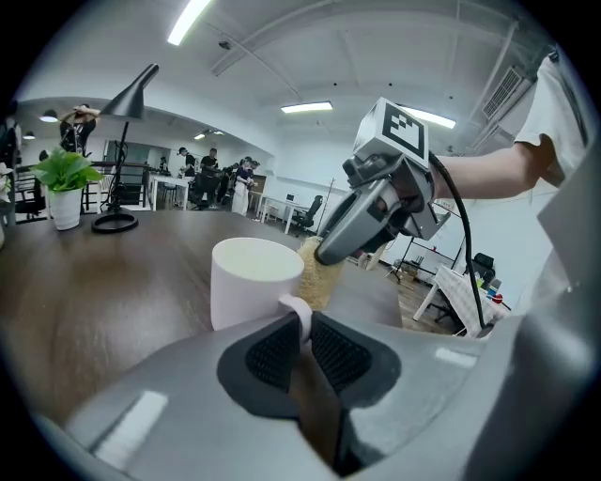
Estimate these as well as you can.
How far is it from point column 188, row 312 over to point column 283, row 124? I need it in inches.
That's roughly 195.8 inches.
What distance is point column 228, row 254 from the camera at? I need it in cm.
It's 11.2 centimeters away.
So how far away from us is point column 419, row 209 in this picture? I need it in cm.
Its depth is about 12.0 centimeters.
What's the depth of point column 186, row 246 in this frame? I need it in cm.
Roughly 25.8 centimeters from the viewpoint.
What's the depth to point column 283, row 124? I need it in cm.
Looks like 351.4 centimeters.
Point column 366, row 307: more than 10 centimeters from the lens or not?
yes
